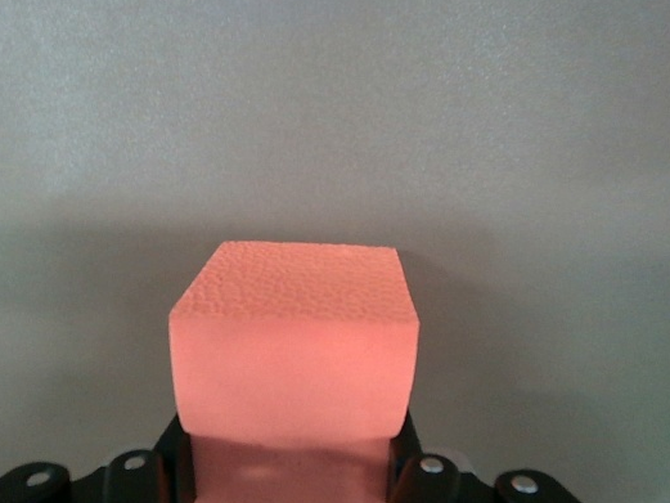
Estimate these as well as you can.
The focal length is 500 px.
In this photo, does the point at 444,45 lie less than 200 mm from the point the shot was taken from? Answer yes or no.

Yes.

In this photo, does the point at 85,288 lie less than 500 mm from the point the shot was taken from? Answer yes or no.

Yes.

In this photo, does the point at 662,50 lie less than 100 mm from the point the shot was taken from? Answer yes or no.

No.

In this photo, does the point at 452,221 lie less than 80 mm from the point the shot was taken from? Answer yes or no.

No.

